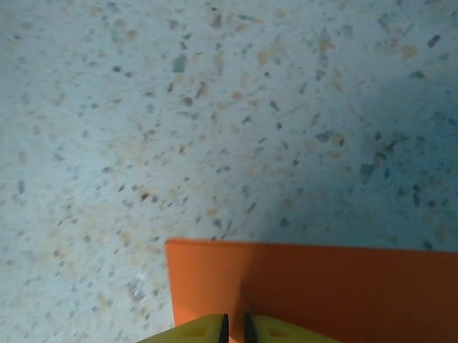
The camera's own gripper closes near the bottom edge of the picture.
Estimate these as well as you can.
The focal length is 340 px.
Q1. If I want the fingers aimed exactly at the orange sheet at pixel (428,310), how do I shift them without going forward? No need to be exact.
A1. Right 4cm, up 2cm.

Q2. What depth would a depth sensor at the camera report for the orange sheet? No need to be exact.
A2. 7cm.

